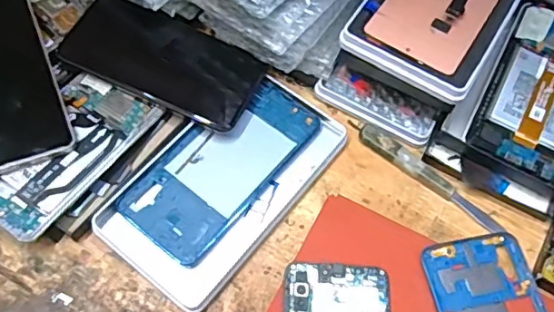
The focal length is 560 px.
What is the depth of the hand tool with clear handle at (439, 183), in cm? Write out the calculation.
Edge pixels: (360, 127), (504, 228)
Real size ≈ 13.7 cm
Size in pixels = √((504 - 360)² + (228 - 127)²) = 176 px
Depth = focal length · real size / size in pixels = 560 · 13.7 / 176 = 43.6 cm
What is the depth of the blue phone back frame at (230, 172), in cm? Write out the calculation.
Edge pixels: (289, 95), (150, 240)
Real size ≈ 15.4 cm
Size in pixels = √((289 - 150)² + (240 - 95)²) = 201 px
Depth = focal length · real size / size in pixels = 560 · 15.4 / 201 = 42.9 cm
